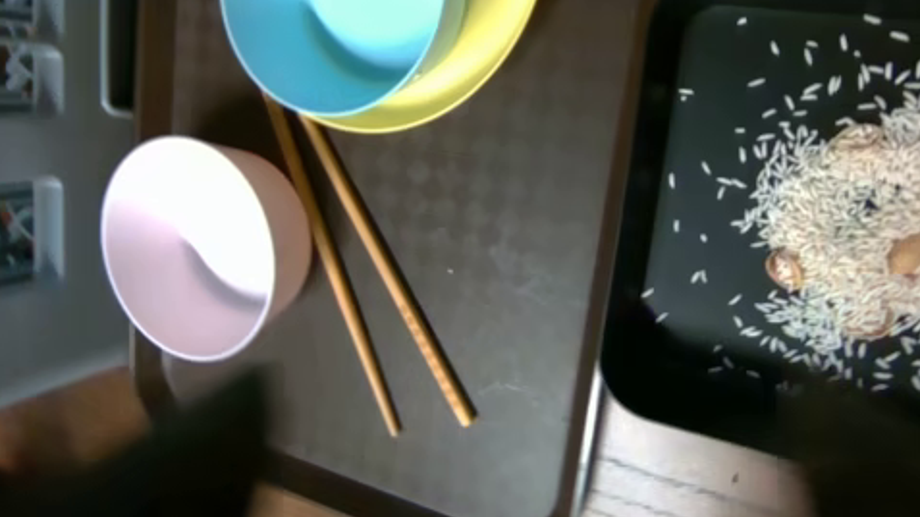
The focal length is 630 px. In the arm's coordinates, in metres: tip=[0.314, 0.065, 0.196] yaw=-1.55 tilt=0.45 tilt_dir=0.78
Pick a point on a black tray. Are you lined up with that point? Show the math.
Black tray: at (699, 380)
Going straight down, the gripper lands at: (669, 217)
Gap right in the picture ≈ 0.015 m
Gap up in the picture ≈ -0.076 m
Picture right, in the arm's axes = (cos(yaw), sin(yaw)) = (cos(-1.55), sin(-1.55)) = (0.021, -1.000)
Picture up, in the arm's axes = (-sin(yaw), cos(yaw)) = (1.000, 0.021)
Move = gap right × picture right + gap up × picture up = 0.015 × (0.021, -1.000) + (-0.076) × (1.000, 0.021) = (-0.076, -0.017) m
New position = tip + move = (0.314, 0.065) + (-0.076, -0.017) = (0.238, 0.048) m
Distance to move = √((-0.076)² + (-0.017)²) = 0.078 m
Lined up (within 0.02 m)? 0.078 ≥ 0.02, so no
